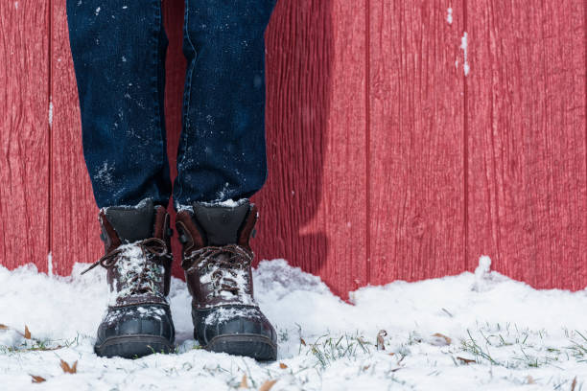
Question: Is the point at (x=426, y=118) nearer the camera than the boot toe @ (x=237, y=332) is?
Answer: no

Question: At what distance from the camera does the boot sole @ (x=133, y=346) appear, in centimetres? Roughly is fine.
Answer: approx. 109 centimetres

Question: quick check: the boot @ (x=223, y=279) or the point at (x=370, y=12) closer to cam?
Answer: the boot @ (x=223, y=279)

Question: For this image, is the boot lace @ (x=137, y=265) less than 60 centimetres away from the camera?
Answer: no

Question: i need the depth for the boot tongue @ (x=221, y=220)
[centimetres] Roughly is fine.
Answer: approx. 118 centimetres

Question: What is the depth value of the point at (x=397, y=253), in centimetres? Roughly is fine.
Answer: approx. 142 centimetres

